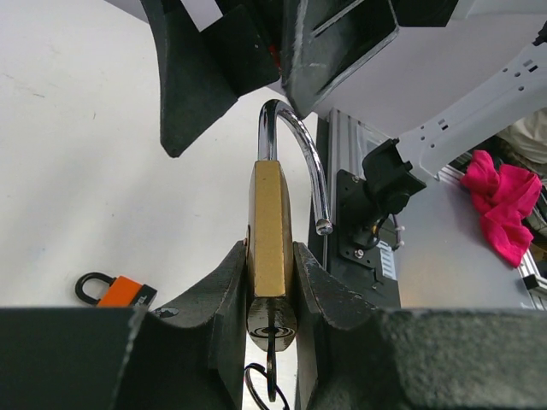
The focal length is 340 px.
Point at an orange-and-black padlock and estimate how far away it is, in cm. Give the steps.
Pixel: (124, 292)
Endpoints: (75, 286), (154, 297)
Size in the image = √((154 − 75)² + (297 − 286)²) = 80 px
Actual size ≈ 7.5 cm
Depth = focal length × actual size ÷ size in the image = 340 × 7.5 ÷ 80 = 31.9 cm
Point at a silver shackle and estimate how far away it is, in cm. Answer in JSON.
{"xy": [274, 108], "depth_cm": 15.3}
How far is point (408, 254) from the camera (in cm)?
60.3
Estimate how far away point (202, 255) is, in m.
0.414
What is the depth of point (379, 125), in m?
0.806
